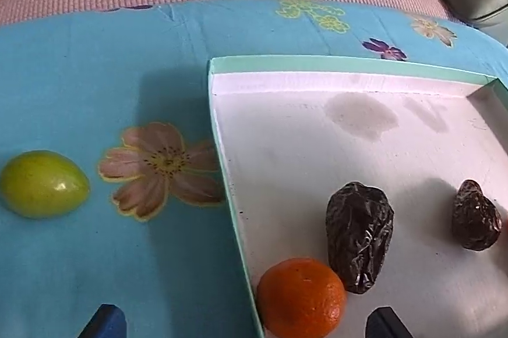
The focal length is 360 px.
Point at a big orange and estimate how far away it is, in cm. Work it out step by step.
Location: (299, 295)
Endpoints: (257, 300), (345, 300)
Apparent size = 345 − 257 = 88 px
Physical size ≈ 3.8 cm
Depth = focal length × physical size ÷ apparent size = 360 × 3.8 ÷ 88 = 15.5 cm
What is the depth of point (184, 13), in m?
0.301
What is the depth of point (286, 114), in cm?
24.0
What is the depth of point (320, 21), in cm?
32.4
